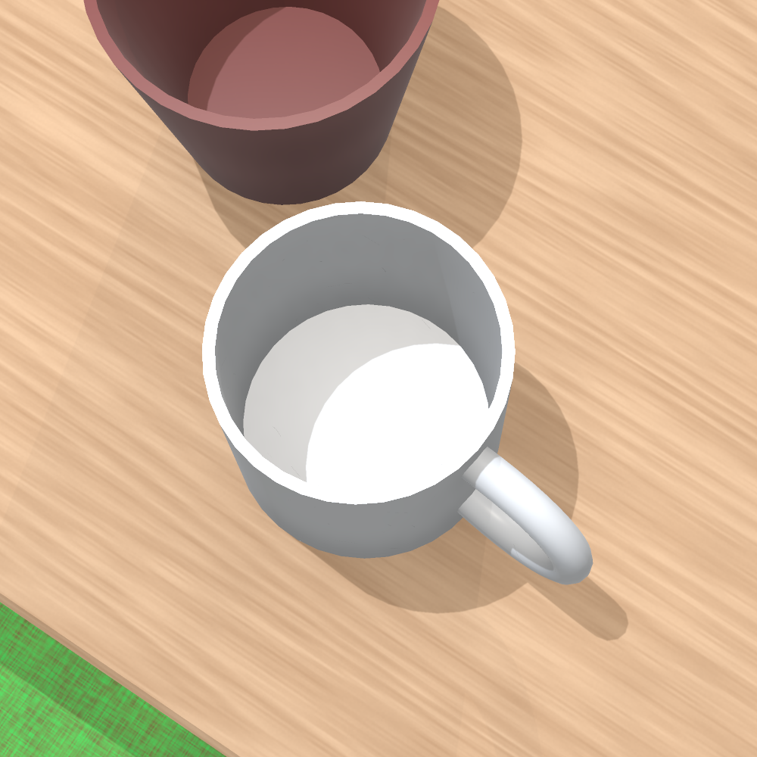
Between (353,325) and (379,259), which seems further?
(353,325)

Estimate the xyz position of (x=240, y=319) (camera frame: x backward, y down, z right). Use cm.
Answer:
(-48.1, -1.5, -3.4)

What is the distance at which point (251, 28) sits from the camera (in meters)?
0.56

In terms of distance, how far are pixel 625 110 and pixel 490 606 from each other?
5.81 inches

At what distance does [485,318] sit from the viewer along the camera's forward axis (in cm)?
47.5

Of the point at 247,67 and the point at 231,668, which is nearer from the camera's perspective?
the point at 231,668

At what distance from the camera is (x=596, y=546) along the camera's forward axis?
20.53 inches

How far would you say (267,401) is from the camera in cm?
52.9

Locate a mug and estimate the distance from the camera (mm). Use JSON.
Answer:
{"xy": [376, 389], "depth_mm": 529}

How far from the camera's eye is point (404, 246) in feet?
1.57

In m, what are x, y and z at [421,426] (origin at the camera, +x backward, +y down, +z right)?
(-0.526, 0.013, 0.012)

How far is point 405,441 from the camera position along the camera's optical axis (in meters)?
0.53

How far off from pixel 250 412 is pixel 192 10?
11.3 centimetres

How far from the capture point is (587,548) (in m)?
0.46

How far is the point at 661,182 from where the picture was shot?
546mm

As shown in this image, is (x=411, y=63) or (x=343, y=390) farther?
(x=343, y=390)

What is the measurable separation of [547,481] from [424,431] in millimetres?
36

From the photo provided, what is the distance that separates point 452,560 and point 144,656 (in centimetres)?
8.6
